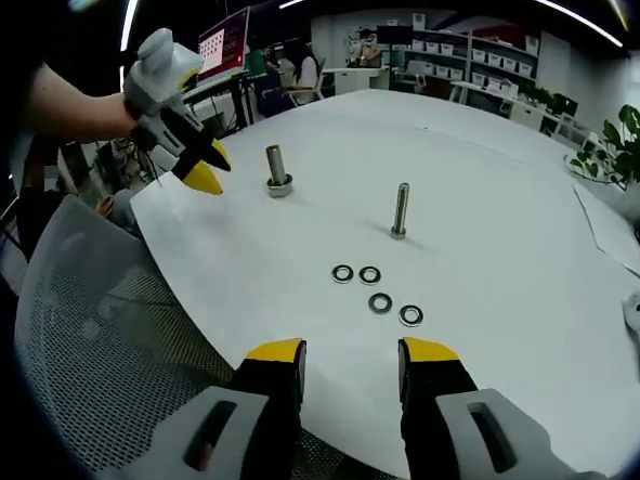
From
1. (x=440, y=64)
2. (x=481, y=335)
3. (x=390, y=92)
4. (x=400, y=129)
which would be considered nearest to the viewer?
(x=481, y=335)

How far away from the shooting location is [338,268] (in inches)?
8.23

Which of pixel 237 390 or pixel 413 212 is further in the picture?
pixel 413 212

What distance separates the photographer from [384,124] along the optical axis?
507 mm

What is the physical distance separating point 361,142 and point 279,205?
236mm

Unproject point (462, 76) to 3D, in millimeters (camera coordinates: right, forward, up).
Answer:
(2786, 3049, 3369)

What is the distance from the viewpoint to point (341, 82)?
9.932 ft

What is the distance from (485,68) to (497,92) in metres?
2.032

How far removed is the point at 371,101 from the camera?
0.734m

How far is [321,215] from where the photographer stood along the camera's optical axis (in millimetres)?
268

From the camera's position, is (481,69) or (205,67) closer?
(205,67)

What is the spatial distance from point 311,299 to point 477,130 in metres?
0.638

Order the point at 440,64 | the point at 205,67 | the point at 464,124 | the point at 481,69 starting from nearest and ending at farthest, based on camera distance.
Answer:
the point at 464,124
the point at 205,67
the point at 481,69
the point at 440,64

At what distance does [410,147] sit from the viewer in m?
0.388

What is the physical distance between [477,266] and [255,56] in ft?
7.144

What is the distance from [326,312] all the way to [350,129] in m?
0.449

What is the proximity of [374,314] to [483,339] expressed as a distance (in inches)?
3.75

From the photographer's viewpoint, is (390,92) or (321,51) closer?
(390,92)

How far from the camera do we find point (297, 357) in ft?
0.297

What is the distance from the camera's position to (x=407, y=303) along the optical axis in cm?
17.3

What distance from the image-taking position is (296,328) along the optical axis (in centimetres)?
17.1

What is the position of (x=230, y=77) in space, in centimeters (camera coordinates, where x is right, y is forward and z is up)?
(-28.8, 52.7, 48.9)

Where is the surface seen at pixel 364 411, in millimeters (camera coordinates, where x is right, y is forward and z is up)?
(26, 119, -114)
